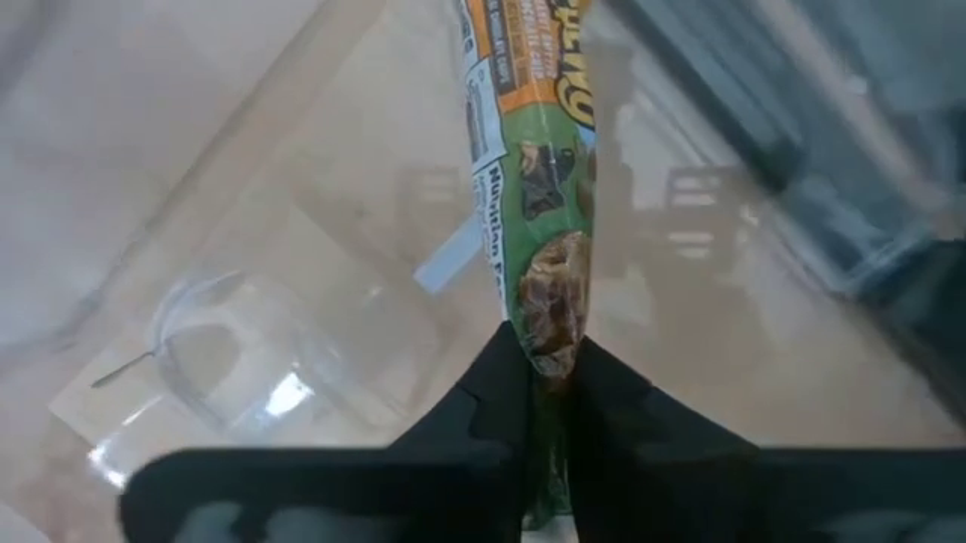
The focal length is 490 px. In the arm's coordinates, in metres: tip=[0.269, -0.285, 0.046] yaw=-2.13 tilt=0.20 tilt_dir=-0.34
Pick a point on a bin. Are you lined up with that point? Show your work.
Bin: pixel (258, 302)
Spot straight below the gripper: (518, 298)
Error right in the picture ≈ -0.089 m
Error up in the picture ≈ -0.003 m
Picture right, in the arm's axes = (cos(yaw), sin(yaw)) = (cos(-2.13), sin(-2.13)) = (-0.531, -0.848)
Picture up, in the arm's axes = (-sin(yaw), cos(yaw)) = (0.848, -0.531)
Move = error right × picture right + error up × picture up = -0.089 × (-0.531, -0.848) + (-0.003) × (0.848, -0.531) = (0.045, 0.077) m
Target = tip + move = (0.269, -0.285) + (0.045, 0.077) = (0.314, -0.208) m
Distance to move = √(0.045² + 0.077²) = 0.089 m
Lined up (within 0.02 m)? 0.089 ≥ 0.02, so no
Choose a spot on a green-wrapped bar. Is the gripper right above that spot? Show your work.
Green-wrapped bar: pixel (532, 227)
Spot straight below the gripper: (518, 298)
Error right in the picture ≈ -0.001 m
Error up in the picture ≈ 0.030 m
Picture right, in the arm's axes = (cos(yaw), sin(yaw)) = (cos(-2.13), sin(-2.13)) = (-0.531, -0.848)
Picture up, in the arm's axes = (-sin(yaw), cos(yaw)) = (0.848, -0.531)
Move = error right × picture right + error up × picture up = -0.001 × (-0.531, -0.848) + 0.030 × (0.848, -0.531) = (0.026, -0.015) m
Target = tip + move = (0.269, -0.285) + (0.026, -0.015) = (0.295, -0.300) m
Distance to move = √(0.026² + (-0.015)²) = 0.030 m
Lined up (within 0.02 m)? 0.030 ≥ 0.02, so no
